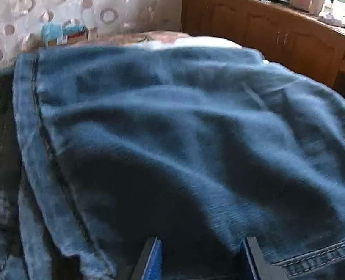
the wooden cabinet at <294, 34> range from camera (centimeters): 123.1
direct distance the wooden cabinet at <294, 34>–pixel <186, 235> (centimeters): 143.8
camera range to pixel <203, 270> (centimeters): 10.5
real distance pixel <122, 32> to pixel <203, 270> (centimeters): 209.6
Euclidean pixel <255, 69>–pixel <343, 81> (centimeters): 117.9
